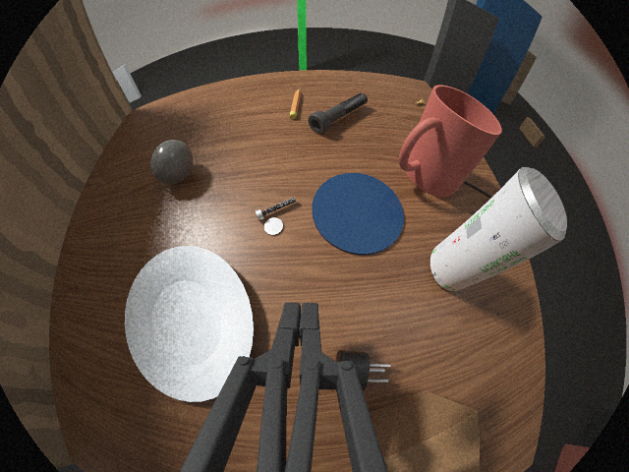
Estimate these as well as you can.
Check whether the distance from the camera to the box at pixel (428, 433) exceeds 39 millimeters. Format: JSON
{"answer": true}
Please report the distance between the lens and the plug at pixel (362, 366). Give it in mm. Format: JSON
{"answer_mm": 133}
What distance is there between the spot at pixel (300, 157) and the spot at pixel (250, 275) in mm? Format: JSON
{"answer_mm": 152}
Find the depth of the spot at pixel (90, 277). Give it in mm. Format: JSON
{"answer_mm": 179}
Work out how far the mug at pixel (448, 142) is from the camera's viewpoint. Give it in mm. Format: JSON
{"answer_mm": 166}
